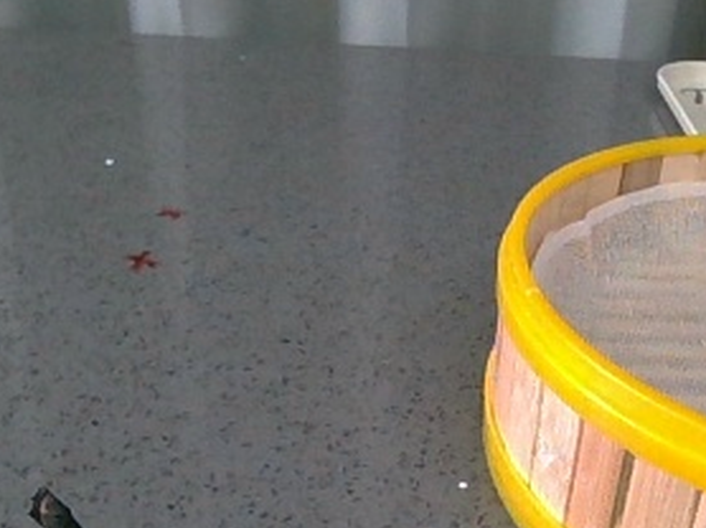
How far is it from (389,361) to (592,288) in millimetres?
75

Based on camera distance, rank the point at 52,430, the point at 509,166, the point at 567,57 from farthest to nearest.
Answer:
the point at 567,57 → the point at 509,166 → the point at 52,430

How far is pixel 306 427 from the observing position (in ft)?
1.053

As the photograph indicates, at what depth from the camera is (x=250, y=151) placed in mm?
548

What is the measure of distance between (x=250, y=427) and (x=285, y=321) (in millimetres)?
68

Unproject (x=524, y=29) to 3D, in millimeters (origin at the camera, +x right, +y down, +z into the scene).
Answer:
(123, -166, 731)

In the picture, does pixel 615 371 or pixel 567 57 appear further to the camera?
pixel 567 57

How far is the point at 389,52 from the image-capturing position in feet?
2.408

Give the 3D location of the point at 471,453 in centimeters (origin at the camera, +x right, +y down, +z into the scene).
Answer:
(3.7, 5.9, 30.8)

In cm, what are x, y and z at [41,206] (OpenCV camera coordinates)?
(-14.1, -2.5, 47.9)

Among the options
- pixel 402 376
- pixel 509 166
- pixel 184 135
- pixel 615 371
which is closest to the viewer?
pixel 615 371

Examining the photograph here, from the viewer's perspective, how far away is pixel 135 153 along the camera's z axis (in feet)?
1.779

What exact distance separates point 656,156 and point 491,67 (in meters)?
0.357

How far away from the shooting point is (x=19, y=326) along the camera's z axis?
37.9 centimetres

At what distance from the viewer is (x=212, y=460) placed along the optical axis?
0.305 m

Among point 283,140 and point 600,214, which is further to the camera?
point 283,140

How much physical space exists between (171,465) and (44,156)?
0.284 m

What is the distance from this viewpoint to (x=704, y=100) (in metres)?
0.648

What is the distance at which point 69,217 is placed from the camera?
18.51 inches

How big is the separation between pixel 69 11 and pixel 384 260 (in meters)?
0.429

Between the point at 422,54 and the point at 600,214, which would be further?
the point at 422,54

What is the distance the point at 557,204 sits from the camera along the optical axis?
0.333 m

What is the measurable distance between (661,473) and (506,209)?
266 millimetres
